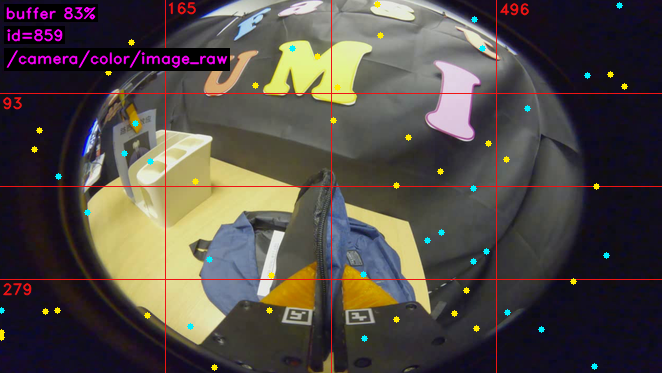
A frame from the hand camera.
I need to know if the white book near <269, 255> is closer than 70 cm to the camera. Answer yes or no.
Yes

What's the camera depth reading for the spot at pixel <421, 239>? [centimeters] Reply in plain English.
The depth is 56.0 cm.

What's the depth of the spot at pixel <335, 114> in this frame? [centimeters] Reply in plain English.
Maybe 50.9 cm.

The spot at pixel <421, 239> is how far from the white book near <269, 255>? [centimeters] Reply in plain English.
Roughly 54.0 cm in a straight line.

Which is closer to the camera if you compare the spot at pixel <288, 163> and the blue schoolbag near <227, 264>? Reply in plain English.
the blue schoolbag near <227, 264>

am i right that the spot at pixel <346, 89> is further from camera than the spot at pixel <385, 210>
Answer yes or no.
No

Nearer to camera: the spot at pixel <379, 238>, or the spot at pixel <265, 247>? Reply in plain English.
The spot at pixel <265, 247>, I think.

